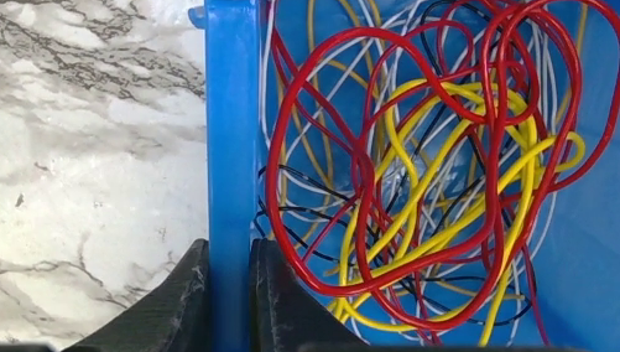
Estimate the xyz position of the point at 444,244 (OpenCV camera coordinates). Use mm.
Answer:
(53, 27, 217)

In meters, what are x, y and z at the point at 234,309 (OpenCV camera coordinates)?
(-0.017, 0.030, 0.121)

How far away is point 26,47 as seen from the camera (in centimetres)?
20.7

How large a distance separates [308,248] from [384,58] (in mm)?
85

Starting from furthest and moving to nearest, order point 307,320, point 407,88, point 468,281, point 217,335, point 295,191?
point 468,281, point 295,191, point 407,88, point 217,335, point 307,320

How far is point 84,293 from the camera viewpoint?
244 mm

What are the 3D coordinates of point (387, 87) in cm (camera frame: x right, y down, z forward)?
(3.0, -3.5, 21.7)

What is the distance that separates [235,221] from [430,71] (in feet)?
0.354

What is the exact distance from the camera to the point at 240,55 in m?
0.105

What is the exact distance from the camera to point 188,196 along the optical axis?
0.766ft

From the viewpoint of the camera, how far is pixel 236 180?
114 mm

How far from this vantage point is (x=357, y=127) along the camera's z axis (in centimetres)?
22.6

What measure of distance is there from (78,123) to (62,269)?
2.80 inches

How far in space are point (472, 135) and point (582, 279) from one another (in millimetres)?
71

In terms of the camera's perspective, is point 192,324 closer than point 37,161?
Yes

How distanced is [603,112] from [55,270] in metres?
0.239

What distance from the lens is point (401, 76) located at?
222 millimetres

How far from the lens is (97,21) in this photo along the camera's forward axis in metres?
0.207

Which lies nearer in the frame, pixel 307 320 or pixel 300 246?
pixel 307 320

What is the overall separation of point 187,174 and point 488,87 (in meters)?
0.125

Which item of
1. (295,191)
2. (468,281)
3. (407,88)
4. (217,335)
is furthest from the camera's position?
(468,281)

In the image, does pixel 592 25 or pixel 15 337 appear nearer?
pixel 592 25

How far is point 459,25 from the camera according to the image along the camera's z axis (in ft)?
0.690
